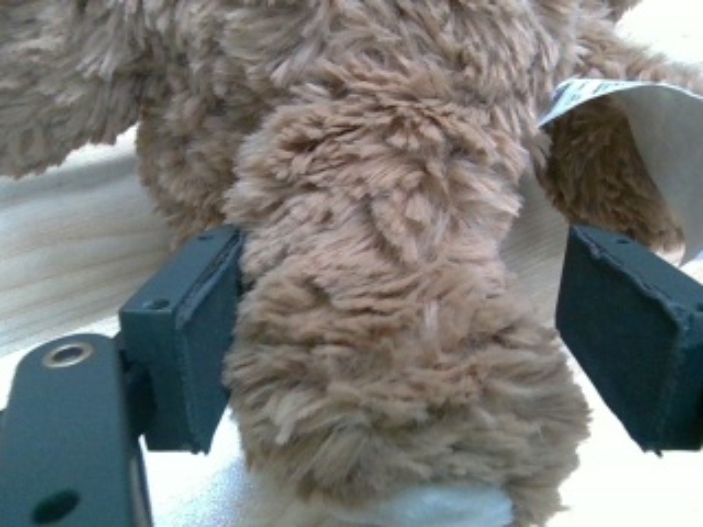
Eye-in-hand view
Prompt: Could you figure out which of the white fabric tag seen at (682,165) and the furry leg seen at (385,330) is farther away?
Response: the white fabric tag

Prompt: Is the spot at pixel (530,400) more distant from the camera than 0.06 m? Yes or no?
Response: yes

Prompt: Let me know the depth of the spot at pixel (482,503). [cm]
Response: about 8.2 cm

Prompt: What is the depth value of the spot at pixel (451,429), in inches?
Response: about 2.9 in

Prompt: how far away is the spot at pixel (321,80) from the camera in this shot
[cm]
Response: about 9.7 cm

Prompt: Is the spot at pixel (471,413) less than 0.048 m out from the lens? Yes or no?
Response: no

